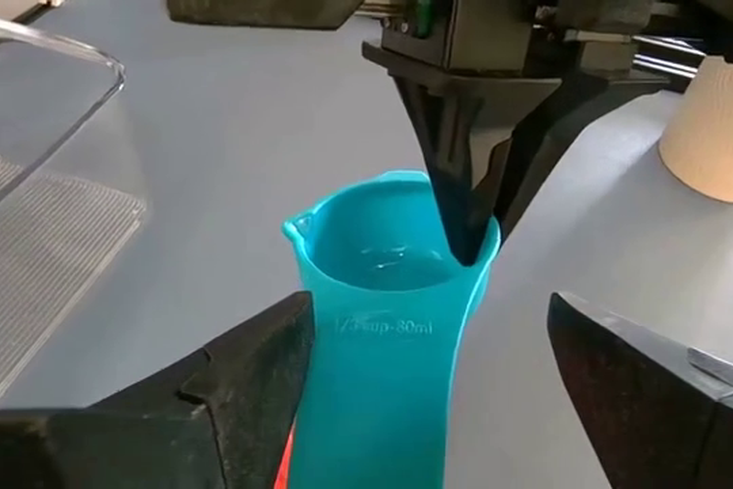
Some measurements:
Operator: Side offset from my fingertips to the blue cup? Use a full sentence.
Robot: Lining my fingers up with the blue cup takes a sideways move of 0.5 centimetres left.
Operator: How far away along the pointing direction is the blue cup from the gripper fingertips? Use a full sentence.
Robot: Looking down the gripper's axis, the fingertips are behind the blue cup by 0.9 centimetres.
